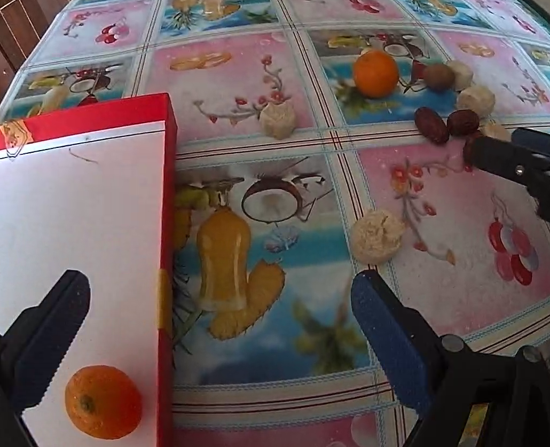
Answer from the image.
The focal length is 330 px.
farther from viewpoint point (7,26) vs point (348,271): point (7,26)
point (451,201) distance from viewpoint: 6.9 inches
distance camera to point (175,292): 6.0 inches
point (150,402) distance to camera: 4.5 inches
sensor-to-point (132,30) distance: 10.8 inches
depth at point (210,438): 4.6 inches
point (150,402) / point (7,26) distance: 56.6 inches
